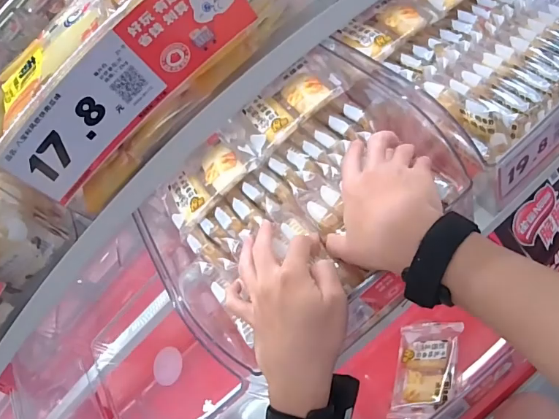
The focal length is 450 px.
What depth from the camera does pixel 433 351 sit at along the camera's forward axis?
0.526 meters

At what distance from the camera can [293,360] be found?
0.310 metres

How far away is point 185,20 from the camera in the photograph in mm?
240

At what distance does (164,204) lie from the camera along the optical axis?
49.3cm

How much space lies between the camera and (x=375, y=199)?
1.068 ft

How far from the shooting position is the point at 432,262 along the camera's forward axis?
261 millimetres

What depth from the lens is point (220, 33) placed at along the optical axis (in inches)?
10.13

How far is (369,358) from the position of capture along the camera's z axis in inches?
29.73
